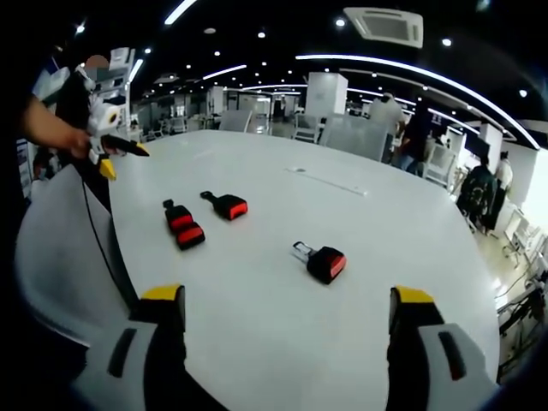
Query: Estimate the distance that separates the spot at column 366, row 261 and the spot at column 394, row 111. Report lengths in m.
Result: 2.667
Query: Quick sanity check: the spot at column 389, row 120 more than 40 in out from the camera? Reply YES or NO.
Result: YES
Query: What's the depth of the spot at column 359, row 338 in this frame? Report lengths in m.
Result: 0.166
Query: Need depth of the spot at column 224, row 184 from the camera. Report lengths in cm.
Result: 51.4
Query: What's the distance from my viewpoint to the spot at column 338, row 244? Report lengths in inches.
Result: 12.7
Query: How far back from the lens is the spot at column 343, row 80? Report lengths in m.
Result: 4.122
